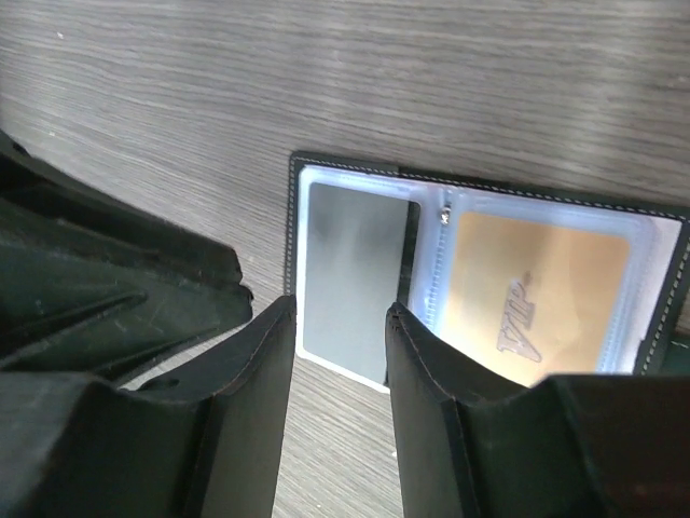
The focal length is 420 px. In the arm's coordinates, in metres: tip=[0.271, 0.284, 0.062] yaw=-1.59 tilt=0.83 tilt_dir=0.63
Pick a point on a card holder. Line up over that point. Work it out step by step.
Card holder: at (542, 281)
Where the gripper would land: (392, 282)
Error right in the picture: about 0.059 m
Error up in the picture: about 0.009 m
Picture right, in the arm's axes = (cos(yaw), sin(yaw)) = (cos(-1.59), sin(-1.59)) = (-0.019, -1.000)
Picture up, in the arm's axes = (-sin(yaw), cos(yaw)) = (1.000, -0.019)
Move = error right * picture right + error up * picture up = 0.059 * (-0.019, -1.000) + 0.009 * (1.000, -0.019) = (0.008, -0.059) m
Target = tip + move = (0.271, 0.284) + (0.008, -0.059) = (0.279, 0.225) m
Distance to move = sqrt(0.008^2 + (-0.059)^2) = 0.060 m
Already lined up (within 0.02 m)? 0.060 >= 0.02, so no
